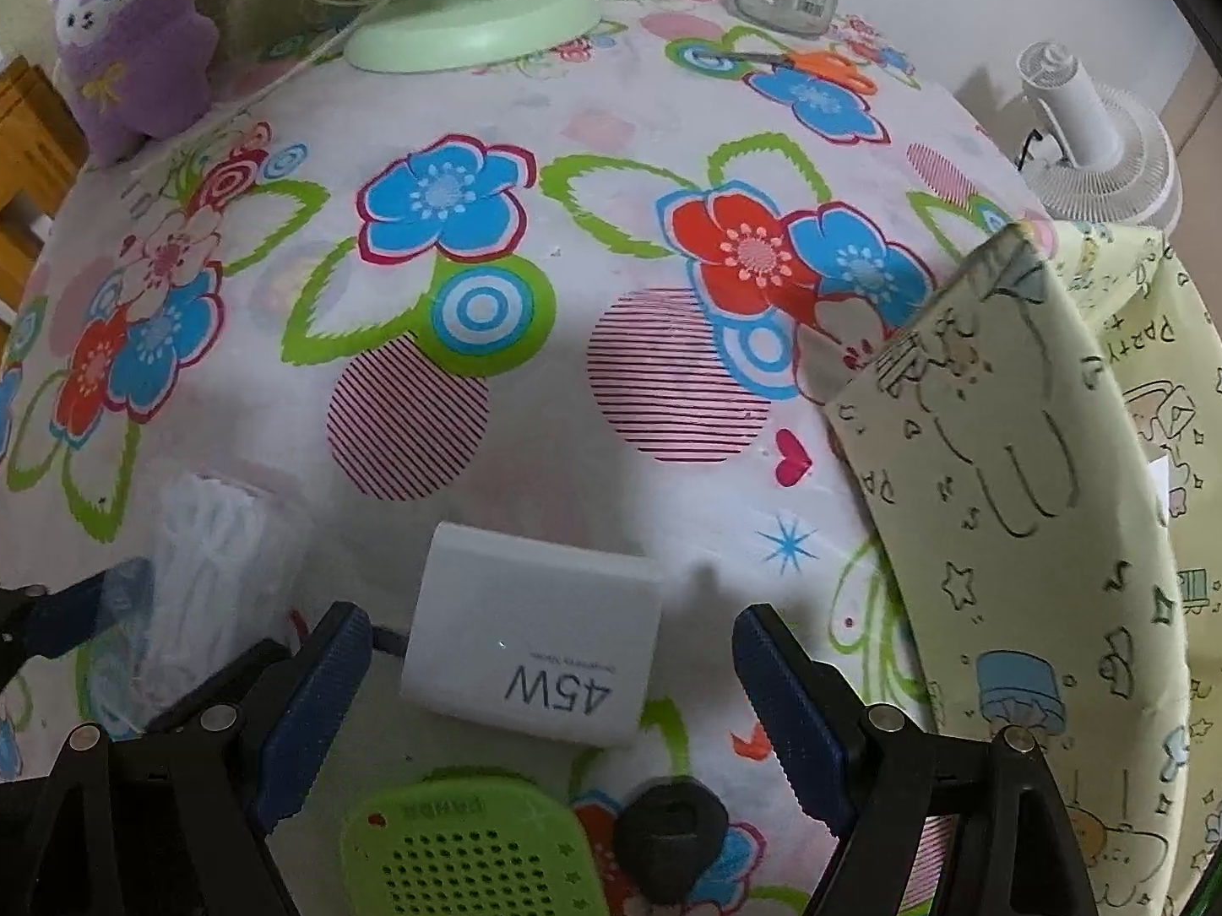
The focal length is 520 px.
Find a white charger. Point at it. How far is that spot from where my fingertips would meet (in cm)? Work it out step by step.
Where the fingertips would meet: at (555, 614), depth ≈ 12.9 cm
White charger: at (534, 637), depth ≈ 11.2 cm
Ahead = object depth − fingertip depth = 11.2 − 12.9 = -1.7 cm
Right of the fingertips ≈ -0.5 cm
Down from the fingertips ≈ 0.1 cm
Distance = √(ahead² + right² + down²) = √((-1.7)² + (-0.5)² + 0.1²) = 1.8 cm
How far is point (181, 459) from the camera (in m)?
0.16
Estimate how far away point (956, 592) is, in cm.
10.1
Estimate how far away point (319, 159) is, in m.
0.21
